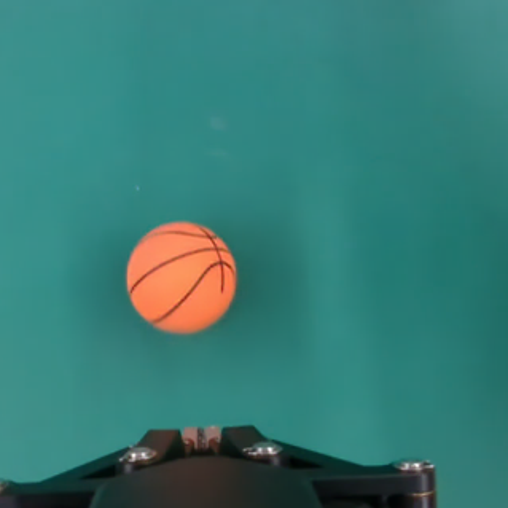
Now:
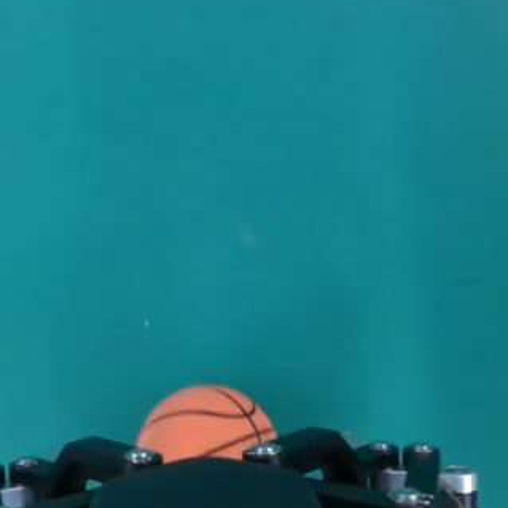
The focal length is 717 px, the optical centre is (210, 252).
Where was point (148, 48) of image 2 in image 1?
out of view
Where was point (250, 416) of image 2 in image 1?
[213, 239]
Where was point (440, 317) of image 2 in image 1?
[360, 186]
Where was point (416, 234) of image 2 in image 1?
[343, 125]
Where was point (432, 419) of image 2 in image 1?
[354, 263]
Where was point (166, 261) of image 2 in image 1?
[153, 145]
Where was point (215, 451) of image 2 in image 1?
[185, 256]
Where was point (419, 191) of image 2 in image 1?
[345, 93]
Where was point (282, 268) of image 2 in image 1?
[241, 150]
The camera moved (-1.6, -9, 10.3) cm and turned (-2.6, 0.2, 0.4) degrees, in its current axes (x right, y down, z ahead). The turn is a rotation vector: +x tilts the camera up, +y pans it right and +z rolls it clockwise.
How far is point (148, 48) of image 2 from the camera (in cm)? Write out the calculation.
In image 1: out of view, so can't triangulate
Depth ≈ 34.3 cm
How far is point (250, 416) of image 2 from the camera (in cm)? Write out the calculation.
In image 1: (213, 239)
Lens distortion: small
Without the rotation = (213, 239) rotated by (2.6, -0.2, -0.4) degrees = (210, 206)
Disparity in y = 206 − 416 = -210 px
Pixels from centre = 206 − 252 = -46 px
Depth = (focal length × move down − pixels from centre × move ahead) / disparity = (717 × (-9) − (-46) × 10.3) / (-210) = (-6453 − (-473.8)) / (-210) = -5979.2 / (-210) = 28.5 cm
